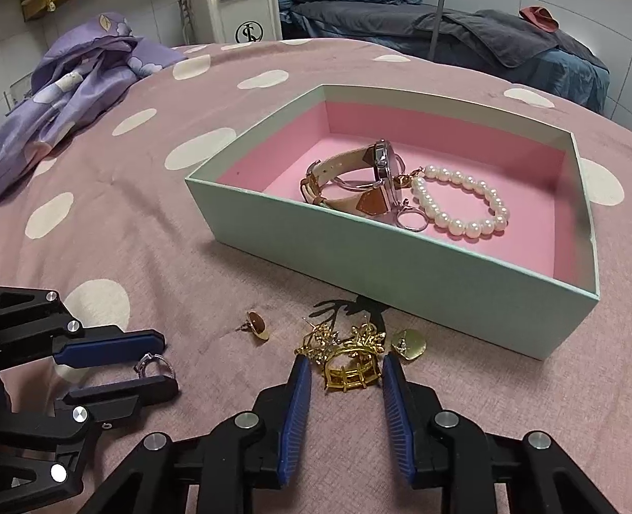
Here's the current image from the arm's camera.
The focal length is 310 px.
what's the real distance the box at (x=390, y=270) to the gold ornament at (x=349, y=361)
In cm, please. 4.1 centimeters
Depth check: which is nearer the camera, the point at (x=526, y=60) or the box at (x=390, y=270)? the box at (x=390, y=270)
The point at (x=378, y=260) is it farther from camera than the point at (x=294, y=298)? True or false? false
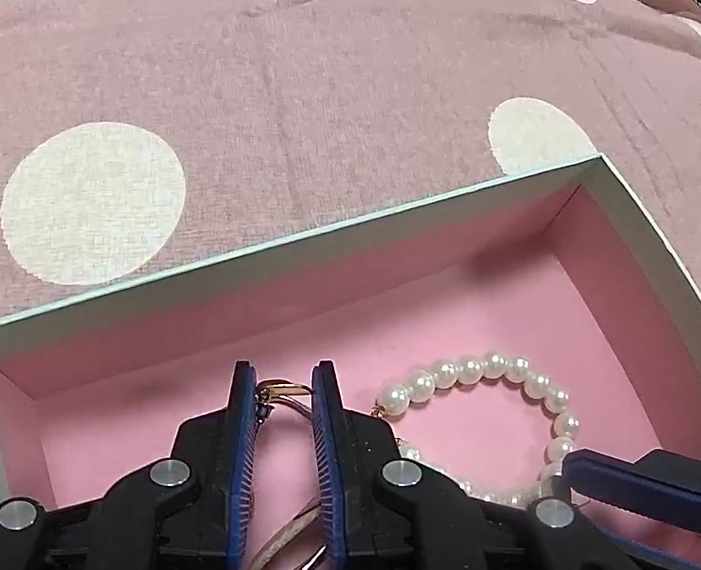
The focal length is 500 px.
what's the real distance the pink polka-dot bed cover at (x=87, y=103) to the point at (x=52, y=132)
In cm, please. 2.1 centimeters
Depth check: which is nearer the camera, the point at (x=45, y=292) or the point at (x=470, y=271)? the point at (x=45, y=292)
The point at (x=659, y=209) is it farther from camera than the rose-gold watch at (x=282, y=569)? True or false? true
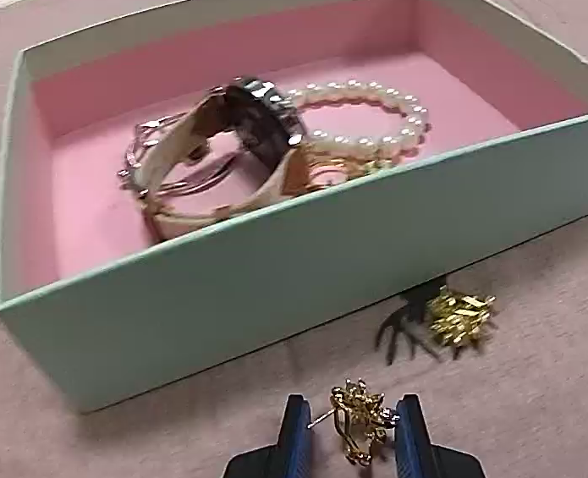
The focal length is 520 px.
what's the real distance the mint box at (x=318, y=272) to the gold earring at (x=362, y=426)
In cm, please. 4.0 centimeters
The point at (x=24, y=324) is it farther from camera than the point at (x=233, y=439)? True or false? false
